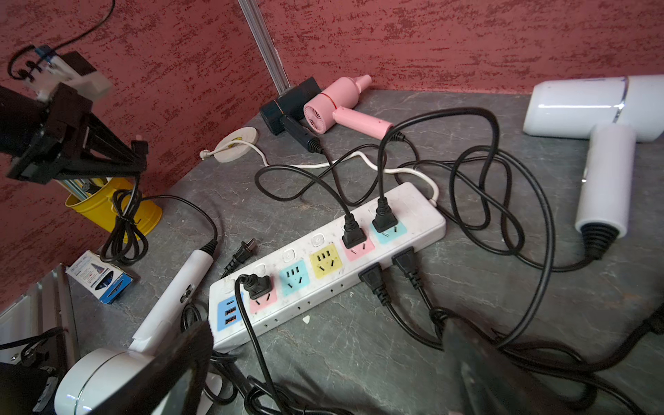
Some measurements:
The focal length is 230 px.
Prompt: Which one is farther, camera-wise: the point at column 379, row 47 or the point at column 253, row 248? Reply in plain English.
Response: The point at column 379, row 47 is deeper.

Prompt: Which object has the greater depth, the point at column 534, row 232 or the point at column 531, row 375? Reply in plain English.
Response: Farther: the point at column 534, row 232

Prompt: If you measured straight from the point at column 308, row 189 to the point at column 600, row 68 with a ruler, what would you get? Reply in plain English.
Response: Somewhere around 47.1 cm.

